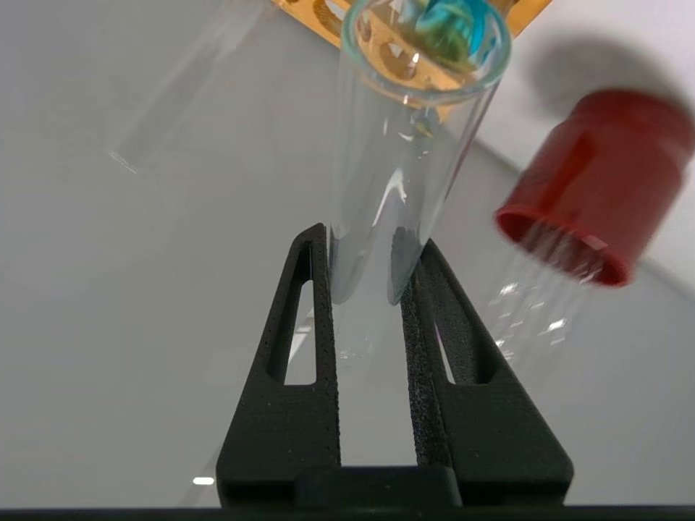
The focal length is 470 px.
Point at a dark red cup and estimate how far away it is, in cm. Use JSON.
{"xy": [597, 180], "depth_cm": 24.1}
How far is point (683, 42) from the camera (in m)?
0.212
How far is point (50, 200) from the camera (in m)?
0.391
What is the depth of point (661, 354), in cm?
43.2
